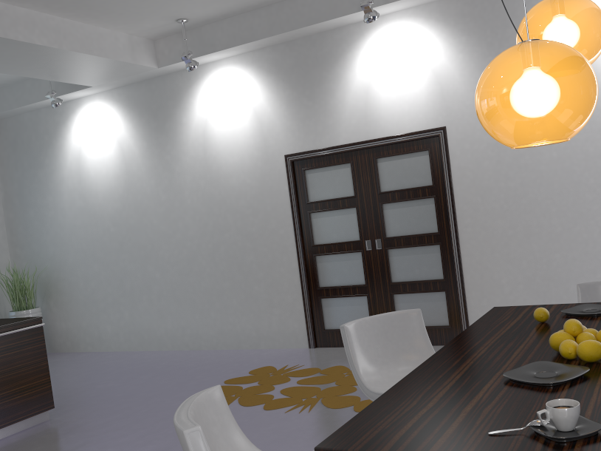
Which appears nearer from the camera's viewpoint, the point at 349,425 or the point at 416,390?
the point at 349,425

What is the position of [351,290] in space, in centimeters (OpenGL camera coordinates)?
(52, -67, -667)

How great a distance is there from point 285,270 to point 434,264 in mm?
1656

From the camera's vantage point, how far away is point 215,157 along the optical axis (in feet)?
24.2

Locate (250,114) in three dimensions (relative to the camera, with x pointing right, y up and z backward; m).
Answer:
(-0.53, 1.19, -7.09)

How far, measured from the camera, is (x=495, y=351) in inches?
99.1

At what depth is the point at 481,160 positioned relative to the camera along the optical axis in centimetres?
589

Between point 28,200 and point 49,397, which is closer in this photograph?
point 49,397

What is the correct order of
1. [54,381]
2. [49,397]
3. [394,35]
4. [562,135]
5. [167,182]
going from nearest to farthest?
[562,135] < [49,397] < [394,35] < [54,381] < [167,182]

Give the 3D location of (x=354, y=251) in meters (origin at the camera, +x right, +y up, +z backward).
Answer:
(0.54, -0.27, -6.61)

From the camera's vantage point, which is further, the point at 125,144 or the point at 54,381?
the point at 125,144

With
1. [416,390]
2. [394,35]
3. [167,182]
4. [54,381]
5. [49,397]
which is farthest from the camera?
[167,182]

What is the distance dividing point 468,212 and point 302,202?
177cm

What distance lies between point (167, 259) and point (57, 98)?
223 cm

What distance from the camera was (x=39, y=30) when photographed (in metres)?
5.98

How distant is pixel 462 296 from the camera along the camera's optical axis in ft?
19.9

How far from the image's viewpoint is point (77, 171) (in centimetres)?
845

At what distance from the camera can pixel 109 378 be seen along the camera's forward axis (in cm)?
679

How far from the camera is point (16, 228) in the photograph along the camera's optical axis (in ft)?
29.9

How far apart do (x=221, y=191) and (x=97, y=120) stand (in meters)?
2.04

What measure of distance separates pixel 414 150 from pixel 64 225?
15.9 feet

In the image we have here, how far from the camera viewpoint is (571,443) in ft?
5.01

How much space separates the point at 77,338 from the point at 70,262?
100 centimetres
